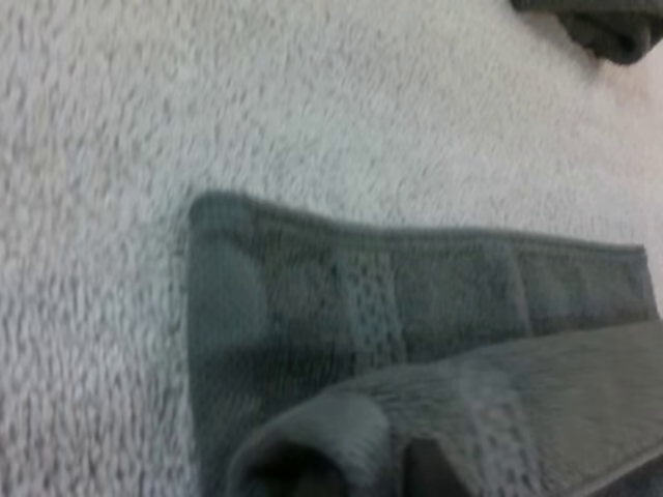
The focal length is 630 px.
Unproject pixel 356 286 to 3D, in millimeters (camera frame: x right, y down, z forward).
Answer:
(3, 6, 139)

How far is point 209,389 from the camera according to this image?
11.2 centimetres

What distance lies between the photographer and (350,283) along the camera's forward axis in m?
0.138

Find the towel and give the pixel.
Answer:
[414, 312]

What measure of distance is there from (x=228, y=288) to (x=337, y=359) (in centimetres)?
2.8

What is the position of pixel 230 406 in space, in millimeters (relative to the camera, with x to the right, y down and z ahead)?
(-20, 26, 113)

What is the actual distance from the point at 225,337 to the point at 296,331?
0.016m

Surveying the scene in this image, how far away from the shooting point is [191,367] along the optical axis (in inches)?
4.43

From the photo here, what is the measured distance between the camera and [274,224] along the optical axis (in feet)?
0.430

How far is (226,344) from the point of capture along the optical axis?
115mm

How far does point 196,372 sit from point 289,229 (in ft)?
0.121

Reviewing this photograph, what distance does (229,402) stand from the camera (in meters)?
0.113

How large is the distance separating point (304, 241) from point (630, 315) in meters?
0.138

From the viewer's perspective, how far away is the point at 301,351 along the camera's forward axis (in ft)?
0.413

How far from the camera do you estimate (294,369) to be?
0.405ft
